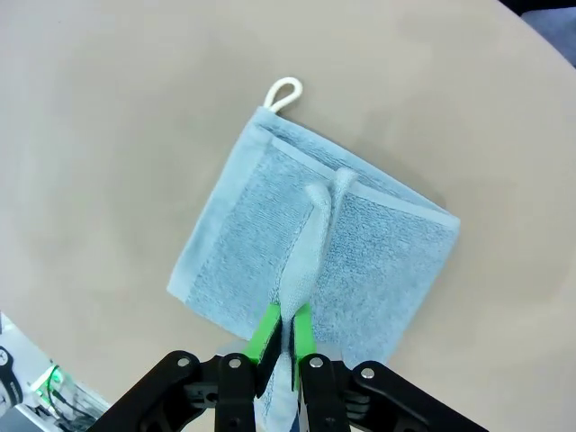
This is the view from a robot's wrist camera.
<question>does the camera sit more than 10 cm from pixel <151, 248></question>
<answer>Yes.</answer>
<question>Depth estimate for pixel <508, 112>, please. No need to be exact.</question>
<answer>21 cm.</answer>
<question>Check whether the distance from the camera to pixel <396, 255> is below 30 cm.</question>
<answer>Yes.</answer>
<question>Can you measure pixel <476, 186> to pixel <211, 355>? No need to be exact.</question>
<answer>28 cm.</answer>
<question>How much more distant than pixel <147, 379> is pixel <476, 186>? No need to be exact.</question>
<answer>14 cm.</answer>
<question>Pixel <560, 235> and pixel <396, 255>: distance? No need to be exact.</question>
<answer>17 cm.</answer>
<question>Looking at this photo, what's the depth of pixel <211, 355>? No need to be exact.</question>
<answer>29 cm.</answer>
